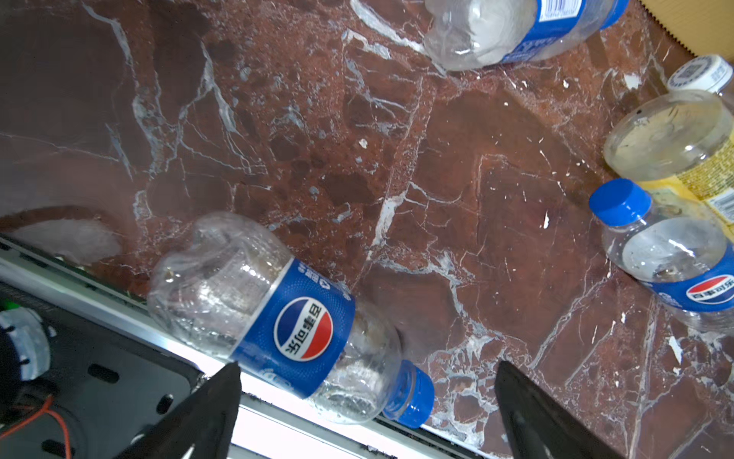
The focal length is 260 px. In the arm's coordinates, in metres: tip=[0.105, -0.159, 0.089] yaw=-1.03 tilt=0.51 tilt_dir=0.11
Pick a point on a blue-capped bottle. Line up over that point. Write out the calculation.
Blue-capped bottle: pixel (243, 301)
Going straight down, the gripper lands at: (348, 342)
Gap right in the picture ≈ -0.046 m
Gap up in the picture ≈ 0.021 m
Picture right, in the arm's axes = (cos(yaw), sin(yaw)) = (cos(-1.03), sin(-1.03)) = (0.515, -0.857)
Picture up, in the arm's axes = (-sin(yaw), cos(yaw)) = (0.857, 0.515)
Move = gap right × picture right + gap up × picture up = -0.046 × (0.515, -0.857) + 0.021 × (0.857, 0.515) = (-0.006, 0.050) m
Target = tip + move = (0.105, -0.159) + (-0.006, 0.050) = (0.099, -0.109) m
Distance to move = √((-0.006)² + 0.050²) = 0.050 m
Already lined up (within 0.02 m)? 0.050 ≥ 0.02, so no
